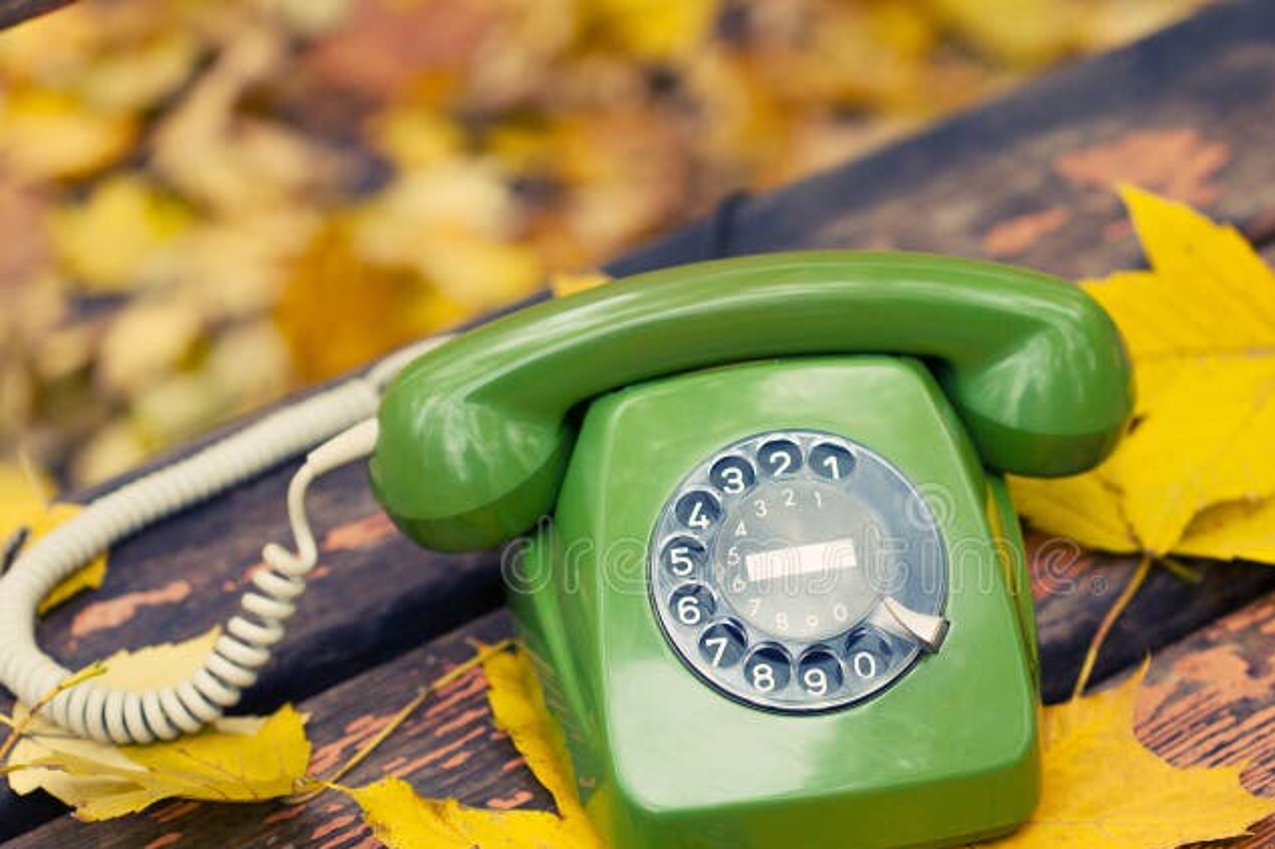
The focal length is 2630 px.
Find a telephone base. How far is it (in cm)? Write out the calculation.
Pixel: (735, 747)
Edges: (578, 449), (976, 839)
Apparent size = √((976 − 578)² + (839 − 449)²) = 557 px
Real size ≈ 15.8 cm
Distance = focal length × real size ÷ apparent size = 2630 × 15.8 ÷ 557 = 74.6 cm
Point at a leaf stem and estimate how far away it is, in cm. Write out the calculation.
Pixel: (395, 723)
Edges: (290, 803), (505, 642)
Apparent size = √((505 − 290)² + (803 − 642)²) = 269 px
Real size ≈ 8.0 cm
Distance = focal length × real size ÷ apparent size = 2630 × 8.0 ÷ 269 = 78.2 cm
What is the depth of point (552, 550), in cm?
78.6
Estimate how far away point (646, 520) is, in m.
0.766
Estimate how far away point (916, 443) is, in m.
0.777
